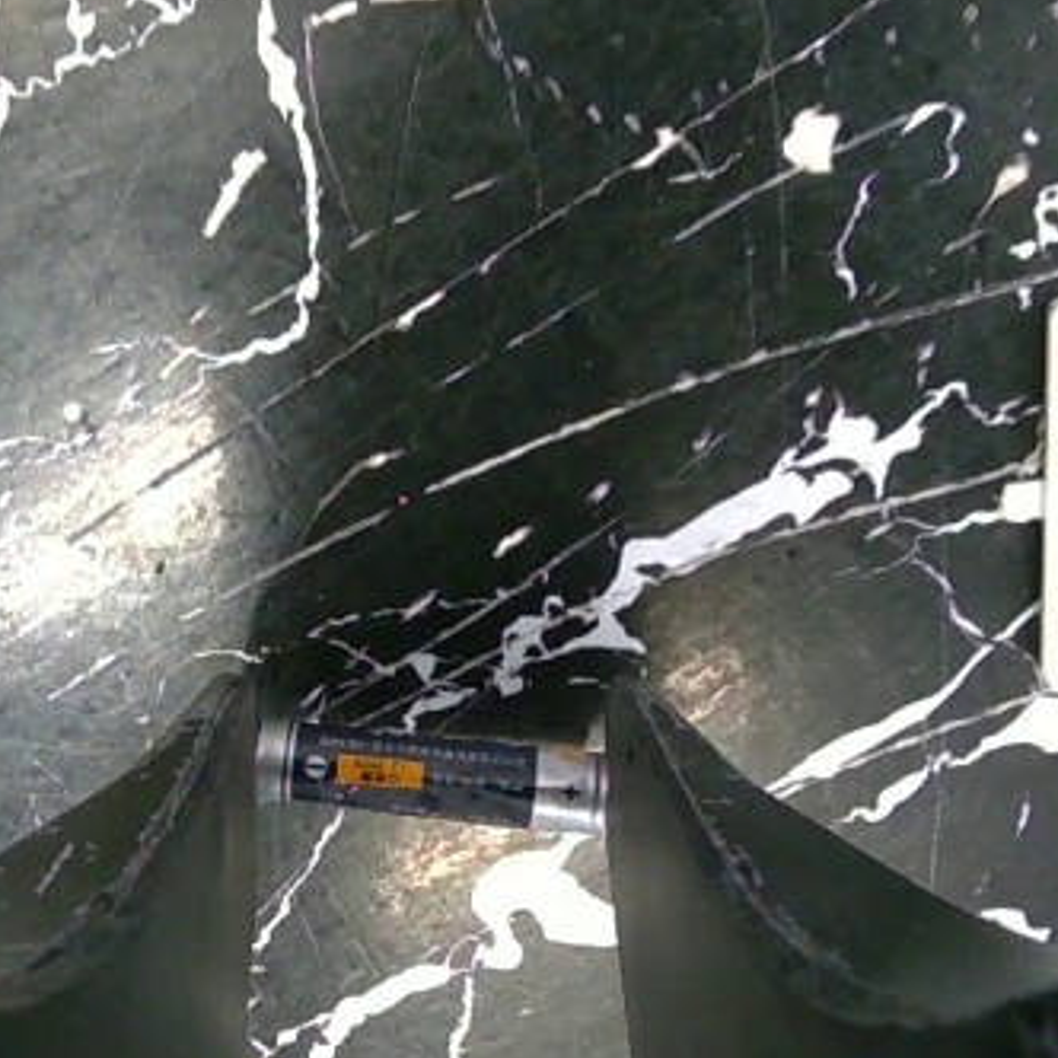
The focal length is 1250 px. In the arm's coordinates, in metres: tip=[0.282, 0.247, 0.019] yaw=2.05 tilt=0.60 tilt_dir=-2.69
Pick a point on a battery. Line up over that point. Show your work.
Battery: pixel (492, 782)
Going straight down, the gripper lands at: (443, 682)
Error right in the image ≈ 0.006 m
Error up in the image ≈ -0.008 m
Image right, in the arm's axes = (cos(yaw), sin(yaw)) = (cos(2.05), sin(2.05)) = (-0.461, 0.887)
Image up, in the arm's axes = (-sin(yaw), cos(yaw)) = (-0.887, -0.461)
Move = error right × image right + error up × image up = 0.006 × (-0.461, 0.887) + (-0.008) × (-0.887, -0.461) = (0.004, 0.009) m
Target = tip + move = (0.282, 0.247) + (0.004, 0.009) = (0.286, 0.256) m
Length of the move = √(0.004² + 0.009²) = 0.010 m
Lined up already (within 0.02 m)? 0.010 < 0.02, so yes
